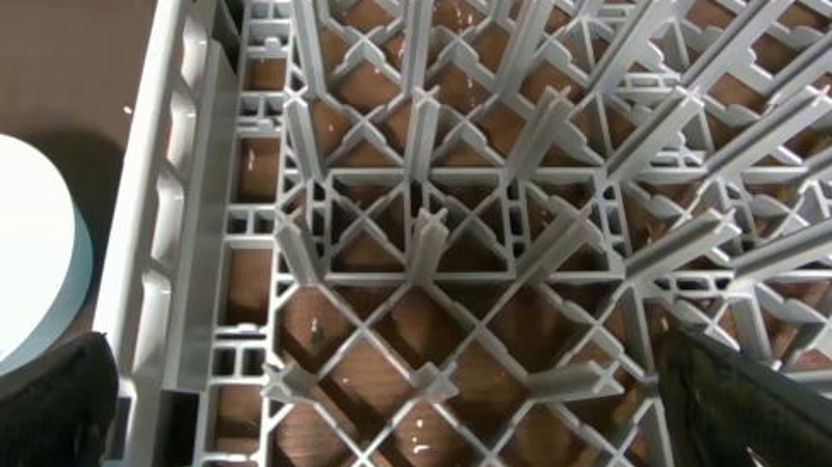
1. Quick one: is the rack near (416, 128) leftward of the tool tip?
No.
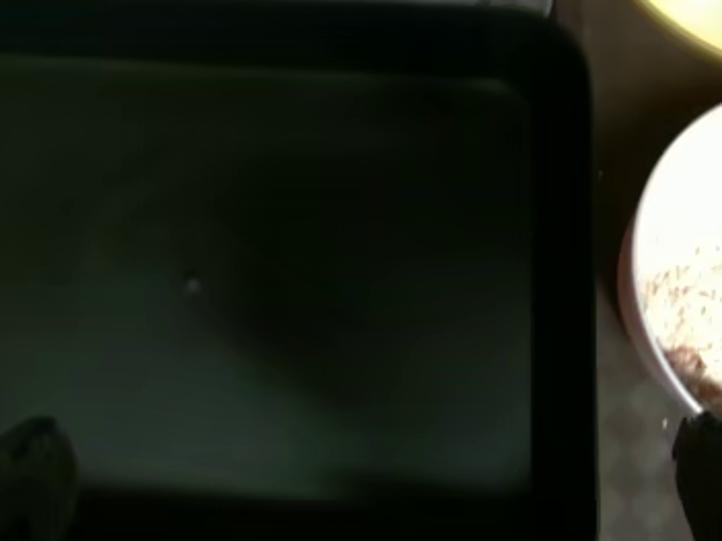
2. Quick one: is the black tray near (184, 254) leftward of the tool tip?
Yes.
